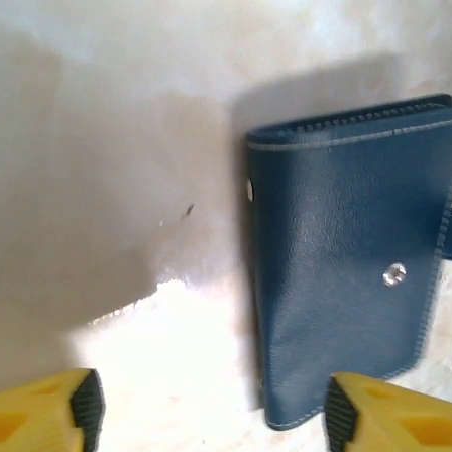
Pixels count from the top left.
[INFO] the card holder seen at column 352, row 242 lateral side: right
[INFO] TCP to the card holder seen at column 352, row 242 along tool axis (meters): 0.041
